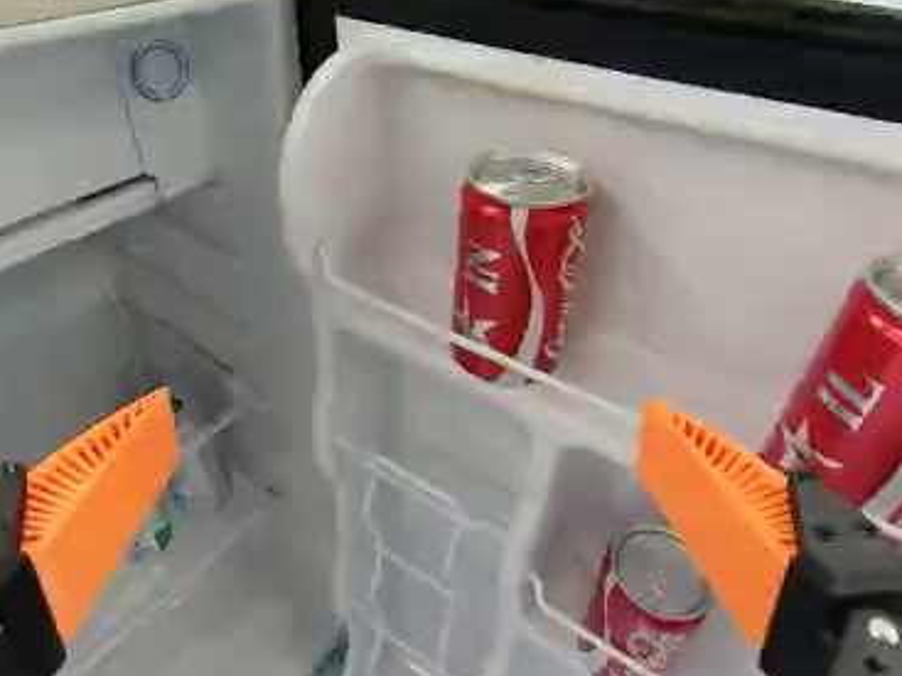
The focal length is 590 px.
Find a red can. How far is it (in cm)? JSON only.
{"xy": [524, 200], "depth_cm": 23.9}
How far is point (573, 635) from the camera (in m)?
0.368
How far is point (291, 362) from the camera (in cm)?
51.9
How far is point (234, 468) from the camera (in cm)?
68.8
